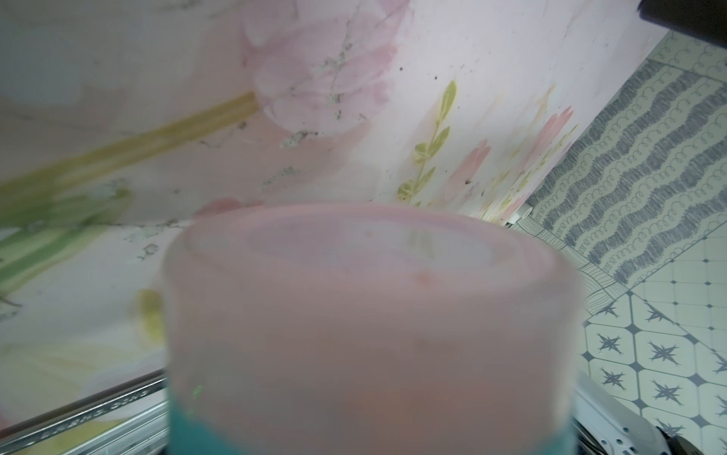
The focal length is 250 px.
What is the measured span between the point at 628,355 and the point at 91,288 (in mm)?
889

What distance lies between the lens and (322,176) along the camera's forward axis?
13.4 centimetres

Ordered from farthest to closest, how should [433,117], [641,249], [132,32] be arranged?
[641,249]
[433,117]
[132,32]

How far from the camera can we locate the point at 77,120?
0.217ft

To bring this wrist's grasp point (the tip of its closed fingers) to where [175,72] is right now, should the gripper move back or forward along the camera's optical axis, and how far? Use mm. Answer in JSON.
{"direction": "back", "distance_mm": 23}

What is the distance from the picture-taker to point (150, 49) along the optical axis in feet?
0.218

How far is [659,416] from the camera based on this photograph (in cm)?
54.9

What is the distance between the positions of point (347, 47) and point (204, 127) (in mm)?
60

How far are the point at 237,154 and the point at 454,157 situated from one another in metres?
0.176

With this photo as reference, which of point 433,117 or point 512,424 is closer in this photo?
point 512,424

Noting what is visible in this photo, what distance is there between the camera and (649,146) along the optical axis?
50.9 centimetres

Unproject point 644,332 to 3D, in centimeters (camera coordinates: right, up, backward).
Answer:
(61.6, -22.3, -54.8)

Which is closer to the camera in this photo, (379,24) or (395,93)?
(379,24)

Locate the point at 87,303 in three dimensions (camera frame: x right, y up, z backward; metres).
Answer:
(-0.105, -0.030, -0.098)

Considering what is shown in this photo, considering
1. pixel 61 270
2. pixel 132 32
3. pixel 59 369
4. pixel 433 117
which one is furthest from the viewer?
pixel 433 117

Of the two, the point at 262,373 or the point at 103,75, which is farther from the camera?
the point at 262,373

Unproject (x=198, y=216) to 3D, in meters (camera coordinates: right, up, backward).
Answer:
(-0.066, 0.002, -0.105)

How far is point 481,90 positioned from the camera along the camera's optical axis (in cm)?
17.7

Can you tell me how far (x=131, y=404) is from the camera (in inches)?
6.10

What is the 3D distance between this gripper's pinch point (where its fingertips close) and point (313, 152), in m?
0.087

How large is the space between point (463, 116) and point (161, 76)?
17.7cm

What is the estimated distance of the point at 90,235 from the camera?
8.4cm

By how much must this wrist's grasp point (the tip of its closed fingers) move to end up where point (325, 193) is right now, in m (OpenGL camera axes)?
(-0.019, 0.065, -0.049)

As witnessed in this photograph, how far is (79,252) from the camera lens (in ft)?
0.282

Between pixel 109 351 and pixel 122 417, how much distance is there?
73 millimetres

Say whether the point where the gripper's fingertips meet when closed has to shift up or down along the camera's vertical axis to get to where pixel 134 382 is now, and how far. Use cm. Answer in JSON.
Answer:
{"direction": "down", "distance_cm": 3.4}

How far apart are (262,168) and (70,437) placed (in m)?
0.179
